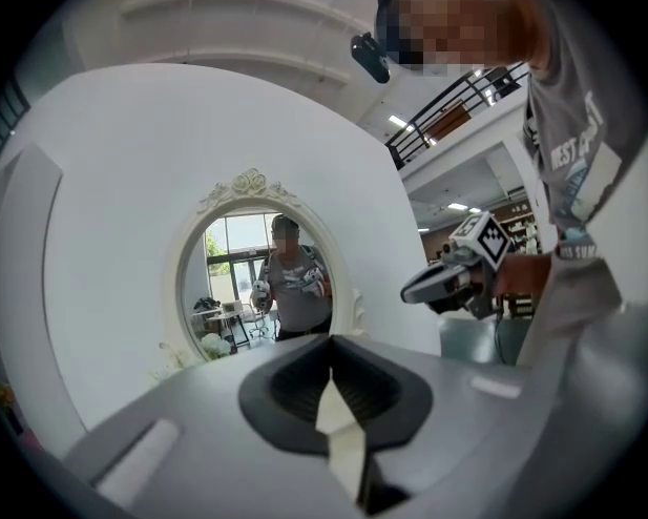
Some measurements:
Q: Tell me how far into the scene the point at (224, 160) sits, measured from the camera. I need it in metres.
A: 0.442 m.
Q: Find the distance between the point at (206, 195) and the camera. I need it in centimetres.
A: 37.0 cm.
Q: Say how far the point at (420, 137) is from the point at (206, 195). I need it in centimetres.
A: 362.5 cm.
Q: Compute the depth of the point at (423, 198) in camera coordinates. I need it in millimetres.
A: 3427 mm.
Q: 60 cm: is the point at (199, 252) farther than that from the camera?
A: No.
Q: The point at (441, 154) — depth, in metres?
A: 2.037 m.
